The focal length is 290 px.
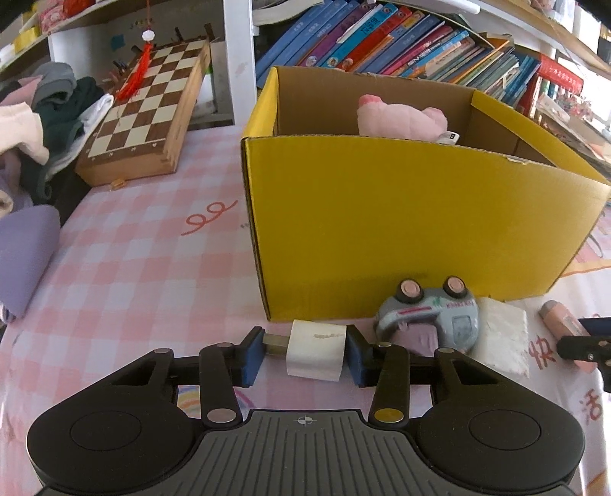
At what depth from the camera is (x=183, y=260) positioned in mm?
214

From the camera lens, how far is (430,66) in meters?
0.422

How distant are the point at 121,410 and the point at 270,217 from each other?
0.089 metres

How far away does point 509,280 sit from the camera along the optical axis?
0.160 meters

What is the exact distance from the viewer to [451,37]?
368 mm

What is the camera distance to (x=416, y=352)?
127 millimetres

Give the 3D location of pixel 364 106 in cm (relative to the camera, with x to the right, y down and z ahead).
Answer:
(5.1, -14.0, 22.3)

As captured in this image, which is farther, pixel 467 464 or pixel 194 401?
pixel 194 401

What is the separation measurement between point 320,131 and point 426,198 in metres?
0.216

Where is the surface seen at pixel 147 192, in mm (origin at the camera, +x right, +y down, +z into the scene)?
(-184, -81, 285)

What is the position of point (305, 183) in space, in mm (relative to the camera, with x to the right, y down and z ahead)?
(-1, -30, 104)

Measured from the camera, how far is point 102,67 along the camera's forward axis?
449 millimetres

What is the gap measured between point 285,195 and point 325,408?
0.111m

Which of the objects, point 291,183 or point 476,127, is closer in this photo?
point 291,183

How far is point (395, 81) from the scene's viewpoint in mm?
247

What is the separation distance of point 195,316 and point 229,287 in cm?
3.2

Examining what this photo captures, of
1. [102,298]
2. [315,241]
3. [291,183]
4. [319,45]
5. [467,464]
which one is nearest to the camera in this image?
[467,464]

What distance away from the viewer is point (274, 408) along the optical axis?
0.139 m

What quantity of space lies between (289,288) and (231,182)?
0.187 m

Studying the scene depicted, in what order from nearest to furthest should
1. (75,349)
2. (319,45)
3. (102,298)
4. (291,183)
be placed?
(291,183)
(75,349)
(102,298)
(319,45)

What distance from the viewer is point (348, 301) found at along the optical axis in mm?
161

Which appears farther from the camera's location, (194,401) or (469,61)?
(469,61)

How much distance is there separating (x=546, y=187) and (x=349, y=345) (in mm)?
131
